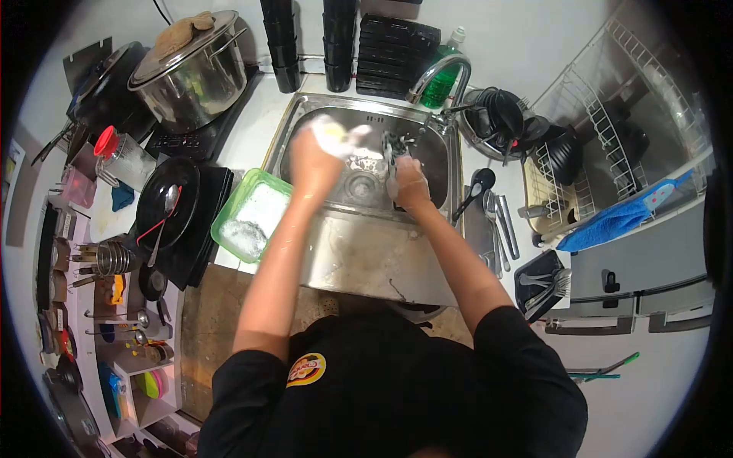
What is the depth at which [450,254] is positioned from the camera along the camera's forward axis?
1.213ft

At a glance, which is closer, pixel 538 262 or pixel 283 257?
pixel 283 257

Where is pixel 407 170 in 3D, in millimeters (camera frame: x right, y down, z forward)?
(89, -122, 467)

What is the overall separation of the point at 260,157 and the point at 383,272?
380 mm

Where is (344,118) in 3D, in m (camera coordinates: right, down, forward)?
(-0.072, -0.407, 0.794)

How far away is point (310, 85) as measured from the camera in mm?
575

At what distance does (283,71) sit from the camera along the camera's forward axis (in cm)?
48.9

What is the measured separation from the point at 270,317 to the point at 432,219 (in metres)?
0.31

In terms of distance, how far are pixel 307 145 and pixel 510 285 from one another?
52.0 cm

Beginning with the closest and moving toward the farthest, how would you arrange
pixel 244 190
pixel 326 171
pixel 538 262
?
pixel 326 171
pixel 244 190
pixel 538 262

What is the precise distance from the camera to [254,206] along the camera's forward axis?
1.458 ft

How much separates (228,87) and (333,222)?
45.2 centimetres

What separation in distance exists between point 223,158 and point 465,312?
610mm

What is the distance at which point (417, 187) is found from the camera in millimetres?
449

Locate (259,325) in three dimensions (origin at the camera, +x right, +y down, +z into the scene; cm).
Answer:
(-13.7, 12.6, 26.9)

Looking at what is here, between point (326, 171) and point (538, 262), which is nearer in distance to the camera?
point (326, 171)

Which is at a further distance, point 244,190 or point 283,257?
point 244,190

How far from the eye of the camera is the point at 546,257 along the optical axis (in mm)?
487

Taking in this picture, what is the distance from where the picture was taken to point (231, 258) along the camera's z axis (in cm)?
43.0

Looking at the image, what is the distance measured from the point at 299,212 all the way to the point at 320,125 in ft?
0.38

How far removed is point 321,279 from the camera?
44.3 cm

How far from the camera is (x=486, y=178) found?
496mm

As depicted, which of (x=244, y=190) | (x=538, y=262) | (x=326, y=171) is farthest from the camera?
(x=538, y=262)
